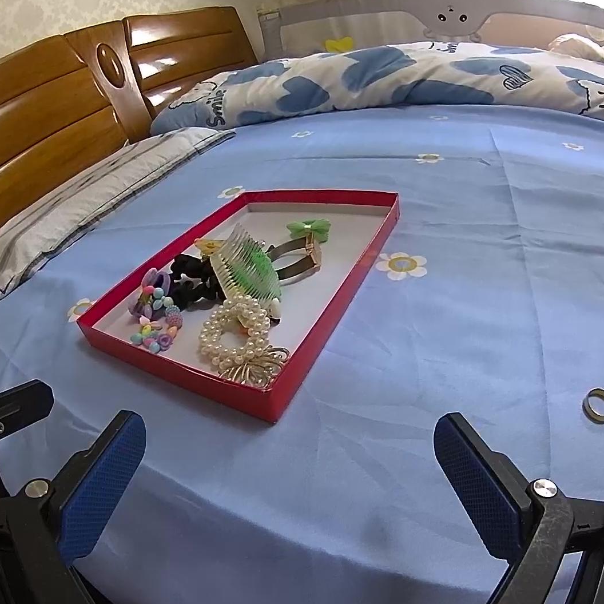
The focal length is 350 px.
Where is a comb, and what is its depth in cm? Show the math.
Location: (243, 269)
Edges: (218, 280), (268, 256)
Size in the image = sqrt((268 - 218)^2 + (280 - 256)^2) = 55 px
True size: about 4.7 cm
Distance = focal length * true size / size in the image = 350 * 4.7 / 55 = 29.9 cm
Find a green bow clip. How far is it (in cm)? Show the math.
Location: (319, 228)
Edges: (289, 230), (329, 230)
Size in the image = 329 - 289 = 40 px
True size: about 4.1 cm
Distance = focal length * true size / size in the image = 350 * 4.1 / 40 = 35.9 cm
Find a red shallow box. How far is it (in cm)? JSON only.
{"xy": [364, 218], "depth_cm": 38.2}
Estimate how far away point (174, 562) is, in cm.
13.8
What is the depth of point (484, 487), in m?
0.073
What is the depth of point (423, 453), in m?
0.160
